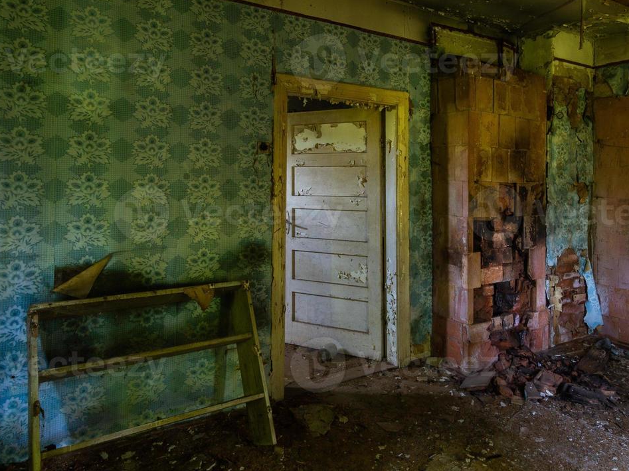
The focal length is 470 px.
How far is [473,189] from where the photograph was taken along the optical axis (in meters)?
3.20

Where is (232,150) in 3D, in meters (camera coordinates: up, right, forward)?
(0.48, -0.45, 2.71)

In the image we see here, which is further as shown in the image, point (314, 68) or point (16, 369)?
point (314, 68)

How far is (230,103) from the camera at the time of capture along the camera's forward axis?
2.69 metres

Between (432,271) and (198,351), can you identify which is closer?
(198,351)

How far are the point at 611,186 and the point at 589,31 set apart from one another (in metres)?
1.30

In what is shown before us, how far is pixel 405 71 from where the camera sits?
3.31m

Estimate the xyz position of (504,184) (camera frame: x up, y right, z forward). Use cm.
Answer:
(38, 142, 336)

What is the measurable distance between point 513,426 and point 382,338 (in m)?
1.16

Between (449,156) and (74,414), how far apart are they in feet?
8.97

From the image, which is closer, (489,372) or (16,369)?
(16,369)

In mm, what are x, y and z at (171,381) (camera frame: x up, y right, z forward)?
(-794, -760, 2645)

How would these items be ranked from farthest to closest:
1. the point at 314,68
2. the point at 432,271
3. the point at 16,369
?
the point at 432,271 → the point at 314,68 → the point at 16,369

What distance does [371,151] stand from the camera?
3417mm

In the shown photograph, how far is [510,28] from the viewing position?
3.68 m

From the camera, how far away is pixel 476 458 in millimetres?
2242

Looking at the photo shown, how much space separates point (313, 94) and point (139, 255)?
139 cm

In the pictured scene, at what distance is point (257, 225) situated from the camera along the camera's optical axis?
9.22 ft

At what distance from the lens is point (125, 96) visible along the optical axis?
8.05 feet

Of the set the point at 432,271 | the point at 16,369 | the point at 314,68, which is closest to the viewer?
the point at 16,369

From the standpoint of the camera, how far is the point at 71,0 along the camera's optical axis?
2.33 meters

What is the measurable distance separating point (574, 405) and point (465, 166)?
168 centimetres

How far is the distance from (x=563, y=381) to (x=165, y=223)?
8.73 ft
